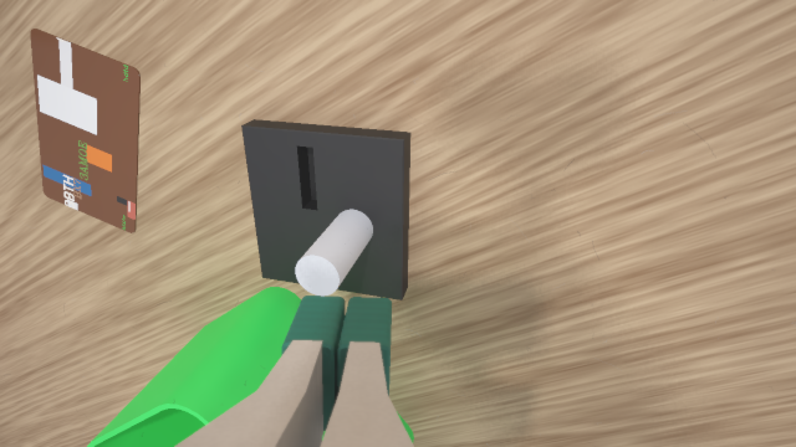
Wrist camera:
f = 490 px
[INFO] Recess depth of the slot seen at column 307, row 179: 0.9 cm
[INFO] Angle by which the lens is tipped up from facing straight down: 30°
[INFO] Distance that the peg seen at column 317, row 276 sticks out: 3.8 cm
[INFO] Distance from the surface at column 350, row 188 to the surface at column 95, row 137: 12.9 cm
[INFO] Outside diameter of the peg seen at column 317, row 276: 1.6 cm
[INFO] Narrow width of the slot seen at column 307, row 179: 0.7 cm
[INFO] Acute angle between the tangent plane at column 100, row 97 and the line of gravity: 90°
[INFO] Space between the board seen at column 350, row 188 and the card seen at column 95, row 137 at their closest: 5.4 cm
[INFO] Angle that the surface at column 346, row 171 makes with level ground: 0°
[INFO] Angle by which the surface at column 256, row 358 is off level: 90°
